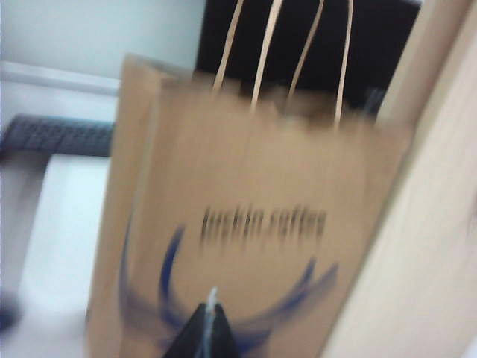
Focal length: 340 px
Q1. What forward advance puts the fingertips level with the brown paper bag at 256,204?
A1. In the pointing direction, the distance still to close between the jaws and the brown paper bag at 256,204 is 13.7 centimeters.

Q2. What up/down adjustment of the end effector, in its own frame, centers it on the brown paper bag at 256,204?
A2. For the arm to point straight at the brown paper bag at 256,204, its up/down shift in the gripper frame is 5.2 centimeters down.

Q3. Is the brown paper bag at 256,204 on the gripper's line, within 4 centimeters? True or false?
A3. False

